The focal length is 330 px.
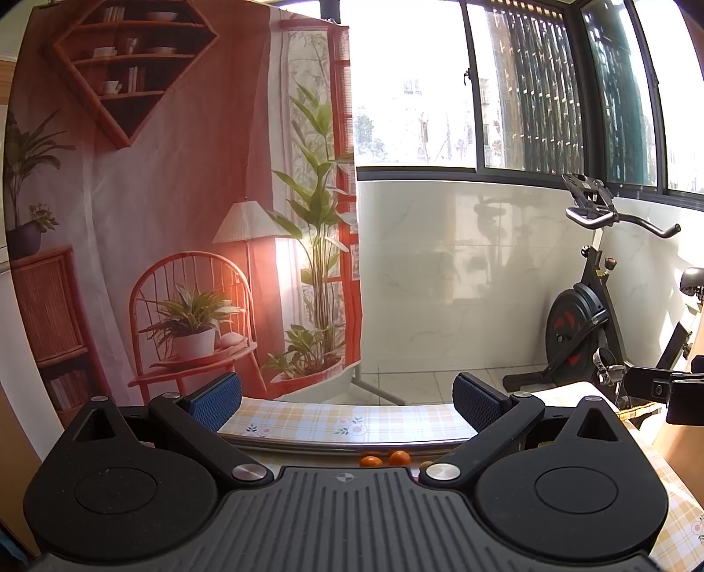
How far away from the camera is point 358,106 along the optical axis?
1451mm

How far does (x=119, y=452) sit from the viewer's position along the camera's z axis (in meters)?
0.057

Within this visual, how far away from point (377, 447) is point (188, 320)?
69.3 centimetres

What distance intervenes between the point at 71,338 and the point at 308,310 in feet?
2.751

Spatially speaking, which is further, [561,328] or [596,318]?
[561,328]

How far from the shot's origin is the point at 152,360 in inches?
34.06

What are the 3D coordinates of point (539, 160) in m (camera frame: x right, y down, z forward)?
(1.090, -0.774, 1.508)

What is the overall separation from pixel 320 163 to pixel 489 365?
1366mm

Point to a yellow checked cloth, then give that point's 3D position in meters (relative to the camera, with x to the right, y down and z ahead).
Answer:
[343,420], at (-0.004, 0.254, 0.651)

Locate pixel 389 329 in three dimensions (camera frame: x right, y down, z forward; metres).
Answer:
(0.219, 0.156, 1.638)

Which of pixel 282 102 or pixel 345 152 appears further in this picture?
pixel 345 152

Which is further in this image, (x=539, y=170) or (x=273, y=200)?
(x=539, y=170)

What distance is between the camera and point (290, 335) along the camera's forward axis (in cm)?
120.3

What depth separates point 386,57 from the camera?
4.430ft

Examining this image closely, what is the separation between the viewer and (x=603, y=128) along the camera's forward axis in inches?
50.11

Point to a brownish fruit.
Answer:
(425,464)

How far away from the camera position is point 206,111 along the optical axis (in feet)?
2.661

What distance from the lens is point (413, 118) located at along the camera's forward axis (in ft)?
4.785

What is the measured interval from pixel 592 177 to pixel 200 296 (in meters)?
2.047
